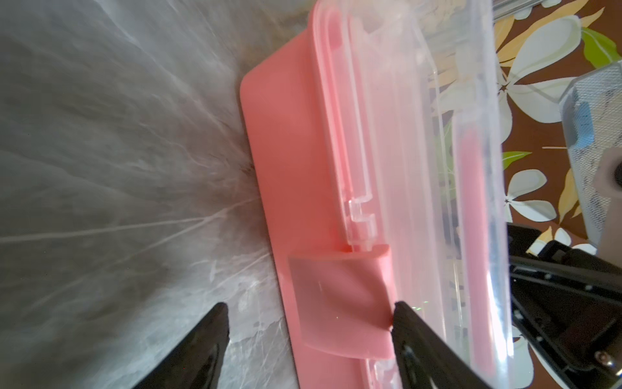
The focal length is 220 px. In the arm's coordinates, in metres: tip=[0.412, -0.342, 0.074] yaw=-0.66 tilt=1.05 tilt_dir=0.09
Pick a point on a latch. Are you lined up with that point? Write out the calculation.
Latch: at (340, 296)
Going straight down, the gripper lands at: (228, 295)
Gap right in the image ≈ 0.015 m
Gap up in the image ≈ 0.007 m
Image right, in the arm's axes = (cos(yaw), sin(yaw)) = (cos(-0.66), sin(-0.66)) = (0.790, -0.613)
Image up, in the arm's axes = (-sin(yaw), cos(yaw)) = (0.613, 0.790)
Move = gap right * image right + gap up * image up = 0.015 * (0.790, -0.613) + 0.007 * (0.613, 0.790) = (0.016, -0.004) m
Target = tip + move = (0.412, -0.342) + (0.016, -0.004) = (0.428, -0.346) m
Distance to move = sqrt(0.016^2 + (-0.004)^2) = 0.016 m
Lined up (within 0.02 m)? 0.016 < 0.02, so yes
